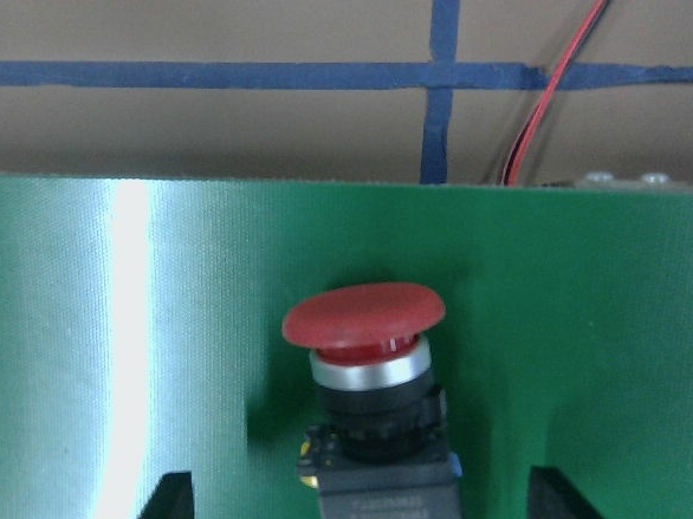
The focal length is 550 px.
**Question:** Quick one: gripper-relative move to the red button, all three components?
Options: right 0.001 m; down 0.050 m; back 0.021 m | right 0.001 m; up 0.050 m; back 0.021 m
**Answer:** right 0.001 m; up 0.050 m; back 0.021 m

